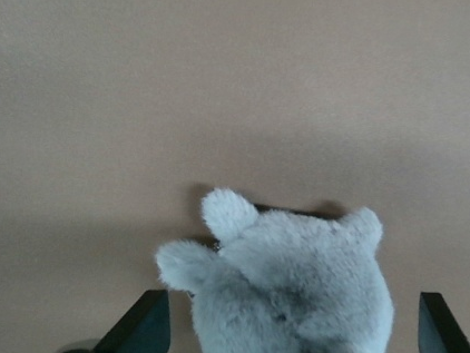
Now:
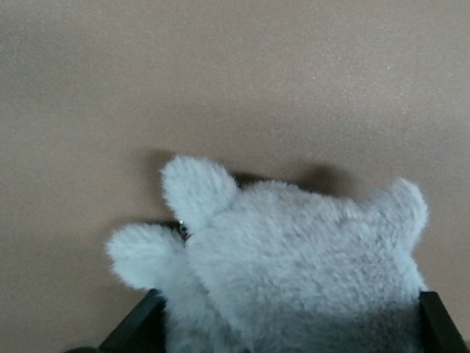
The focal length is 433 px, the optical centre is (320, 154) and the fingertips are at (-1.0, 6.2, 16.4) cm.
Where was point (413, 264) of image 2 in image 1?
[377, 265]
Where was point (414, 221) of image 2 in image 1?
[375, 234]
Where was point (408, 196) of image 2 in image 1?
[370, 218]
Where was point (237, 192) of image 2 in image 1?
[259, 214]
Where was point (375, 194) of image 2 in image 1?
[349, 216]
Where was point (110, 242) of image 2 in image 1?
[158, 255]
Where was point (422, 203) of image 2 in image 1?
[378, 222]
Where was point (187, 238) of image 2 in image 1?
[219, 249]
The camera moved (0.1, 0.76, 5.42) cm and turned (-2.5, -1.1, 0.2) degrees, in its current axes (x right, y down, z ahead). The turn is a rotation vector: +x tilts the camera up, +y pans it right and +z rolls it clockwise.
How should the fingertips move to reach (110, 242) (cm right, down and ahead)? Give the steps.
Match in image 1: (158, 255)
Lens distortion: small
With the camera's turn undone = (158, 255) rotated by (2.5, 1.1, -0.2) degrees = (169, 235)
Parallax in x = 169 - 110 = 59 px
Pixels from centre = 169 - 320 = -151 px
Depth = (focal length · move right - pixels from centre · move ahead) / parallax = (433 · 0.1 - (-151) · 5.42) / 59 = (43.3 - (-818.42)) / 59 = 861.72 / 59 = 14.6 cm
Right of the camera = (x - centre x) · depth / focal length = (110 - 320) · 14.6 / 433 = -7.1 cm
Down from the camera = (y - centre y) · depth / focal length = (242 - 154) · 14.6 / 433 = 3.0 cm
Offset = (right, down, depth) - fingertips = (-7.1, 3.0, 14.6) - (-1.0, 6.2, 16.4) = (-6.1, -3.2, -1.8) cm
Would closing now pinch that exact spot? no
